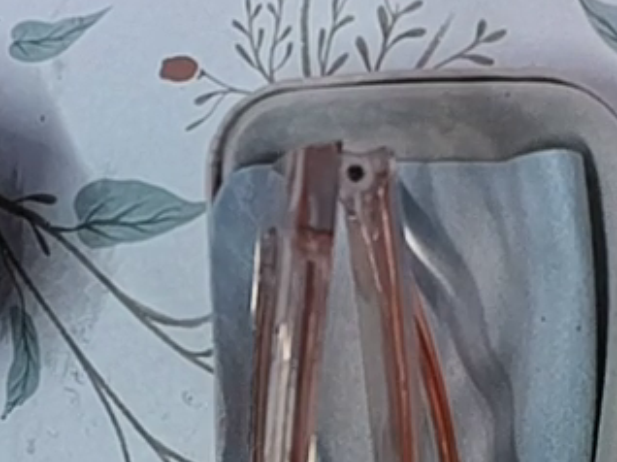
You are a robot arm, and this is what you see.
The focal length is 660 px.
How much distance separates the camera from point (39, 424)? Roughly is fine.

Around 135 mm.

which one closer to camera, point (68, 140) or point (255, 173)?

Point (255, 173) sits closer.

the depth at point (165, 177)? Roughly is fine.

The depth is 127 mm.

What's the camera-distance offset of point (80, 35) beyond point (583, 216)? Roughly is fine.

34 mm farther.

